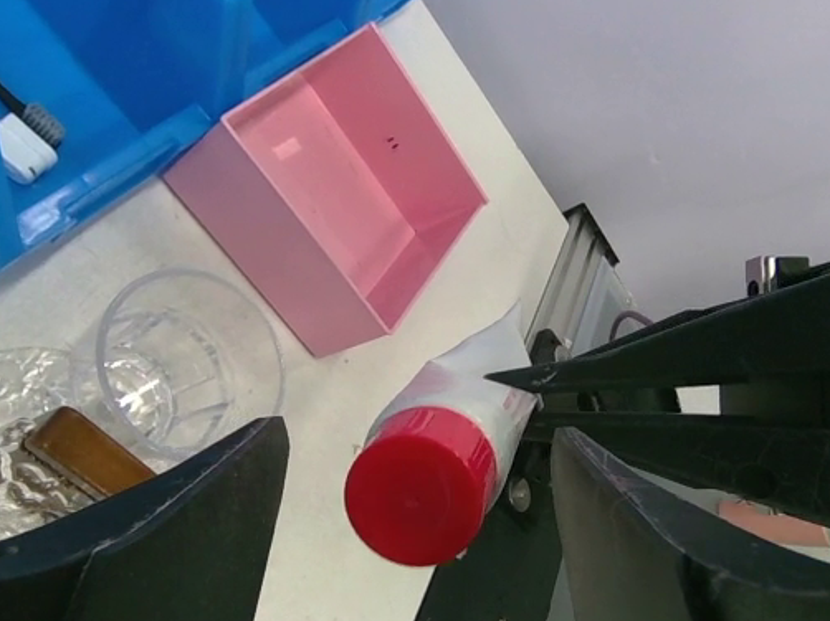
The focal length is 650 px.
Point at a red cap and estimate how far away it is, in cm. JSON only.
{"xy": [420, 483], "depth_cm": 11.8}
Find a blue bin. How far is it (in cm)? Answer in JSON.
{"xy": [138, 48], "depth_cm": 33.1}
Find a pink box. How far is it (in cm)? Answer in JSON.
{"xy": [329, 185], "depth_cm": 47.4}
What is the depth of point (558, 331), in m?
0.670
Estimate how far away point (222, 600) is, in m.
0.110
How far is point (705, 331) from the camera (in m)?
0.155
